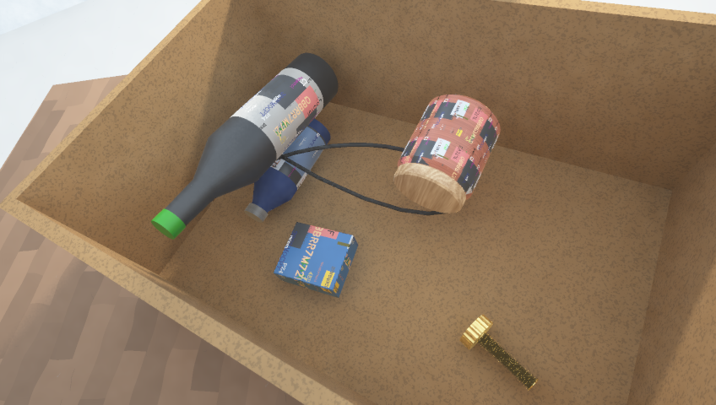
Depth estimate for the bolt at (481,337), please. Give it in centimeters. No need to be exact.
41
distance camera pixel (318,125)
Give it in centimeters. No need to be exact.
57
How far is the jar at (447,153) to the box at (317,259) (centimeters)? No need to be exact.
21
Compute the depth of the box at (317,259) in camera coordinates. Give it in centimeters. No need to be exact.
48
From the camera's viewpoint, is the jar at (447,153) closer in than the bottle at (286,173)? Reply YES or NO.
YES
